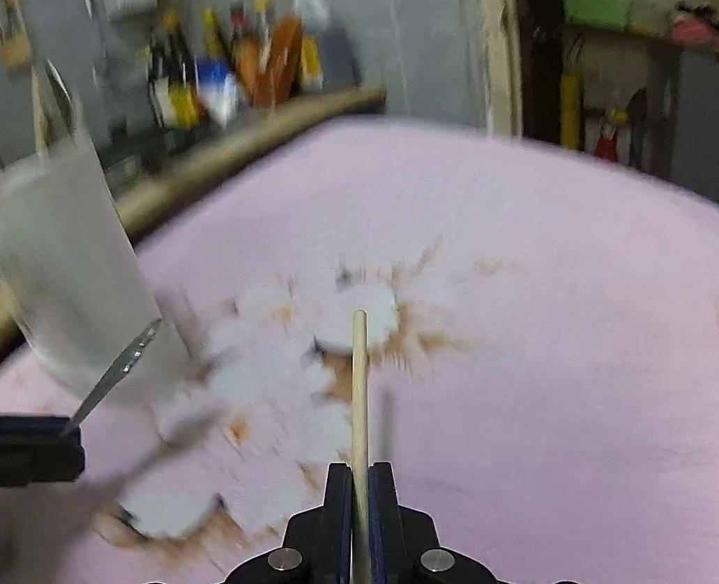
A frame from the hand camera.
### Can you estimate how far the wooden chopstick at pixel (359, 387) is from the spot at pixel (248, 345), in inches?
3 inches

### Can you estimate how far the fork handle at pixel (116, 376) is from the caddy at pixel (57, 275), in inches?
2 inches

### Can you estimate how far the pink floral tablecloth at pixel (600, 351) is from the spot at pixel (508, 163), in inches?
9 inches

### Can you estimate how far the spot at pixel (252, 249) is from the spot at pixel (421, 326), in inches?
6 inches

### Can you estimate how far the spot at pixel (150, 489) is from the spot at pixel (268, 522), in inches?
2 inches

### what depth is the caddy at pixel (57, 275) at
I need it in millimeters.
156 millimeters

